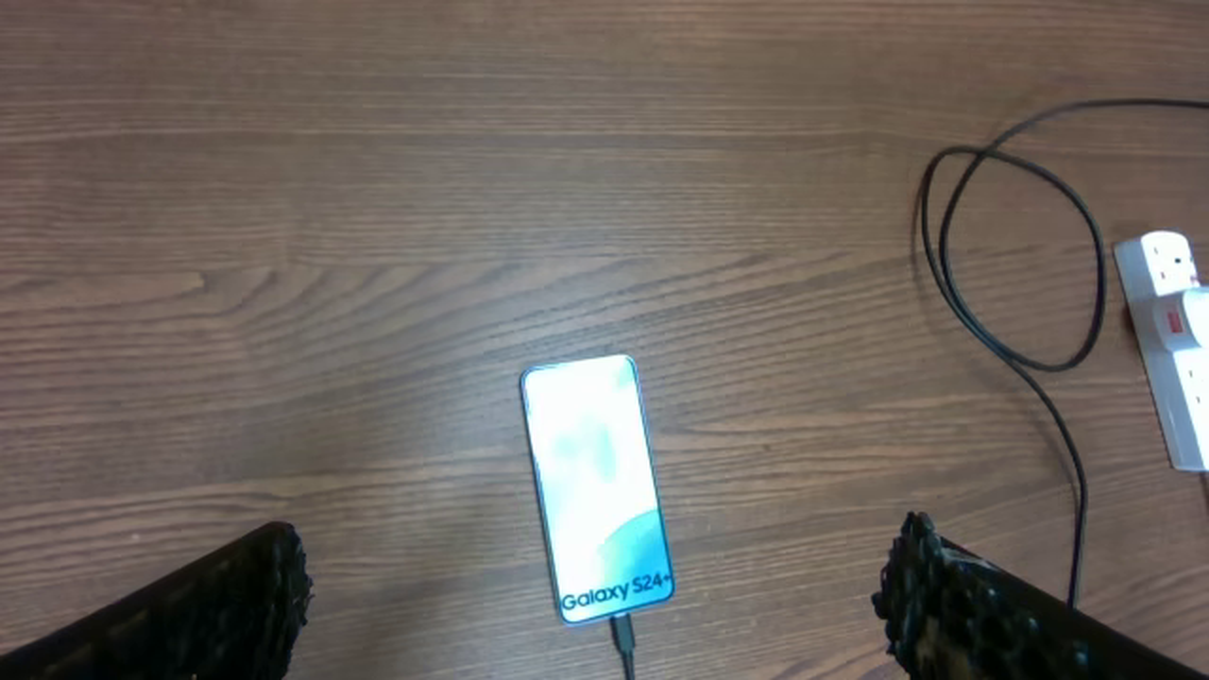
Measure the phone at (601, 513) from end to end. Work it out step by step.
Physical size ~ 15.6 cm
Opposite edges: (577, 362), (618, 612)
Size in the image = sqrt((618 - 577)**2 + (612 - 362)**2) = 253 px
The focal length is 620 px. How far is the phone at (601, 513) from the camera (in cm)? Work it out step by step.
Depth = focal length * physical size / size in the image = 620 * 15.6 / 253 = 38.2 cm
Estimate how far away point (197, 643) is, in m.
0.072
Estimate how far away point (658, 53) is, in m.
0.464
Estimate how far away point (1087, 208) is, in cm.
55.1
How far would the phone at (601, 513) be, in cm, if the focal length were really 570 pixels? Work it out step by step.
Depth = focal length * physical size / size in the image = 570 * 15.6 / 253 = 35.1 cm
